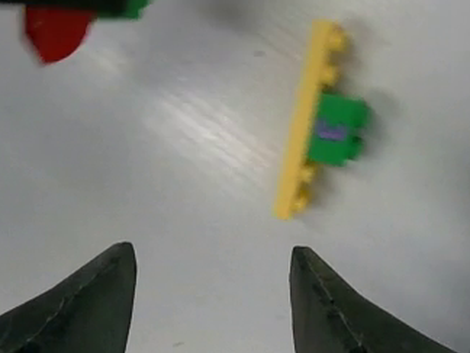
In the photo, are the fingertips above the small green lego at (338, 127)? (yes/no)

no

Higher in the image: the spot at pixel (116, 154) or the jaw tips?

the spot at pixel (116, 154)

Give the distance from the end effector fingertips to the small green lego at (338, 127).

14.0 cm

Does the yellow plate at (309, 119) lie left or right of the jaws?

right

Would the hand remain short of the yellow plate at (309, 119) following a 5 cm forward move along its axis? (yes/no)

yes

